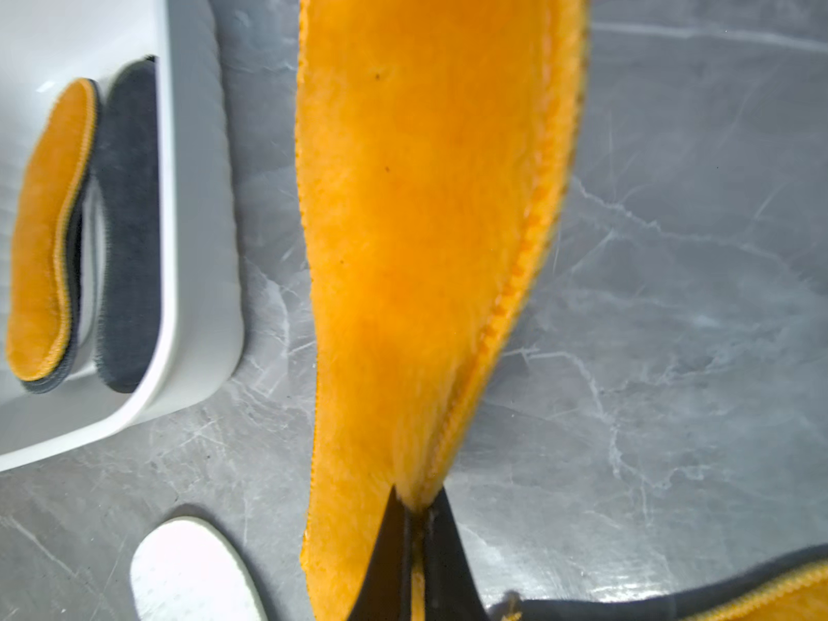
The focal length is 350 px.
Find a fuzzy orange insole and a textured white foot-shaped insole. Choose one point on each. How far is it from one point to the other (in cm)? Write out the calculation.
Fuzzy orange insole: pixel (41, 315), depth ≈ 24.3 cm
Textured white foot-shaped insole: pixel (189, 578), depth ≈ 21.6 cm
Difference across the image ≈ 19.4 cm
Depth difference = 24.3 - 21.6 = 2.7 cm
Straight-line distance = √(difference across the image² + depth difference²) = √(19.4² + 2.7²) = 19.6 cm
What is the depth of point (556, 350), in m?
0.192
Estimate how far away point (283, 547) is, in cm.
21.1
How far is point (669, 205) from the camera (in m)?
0.190
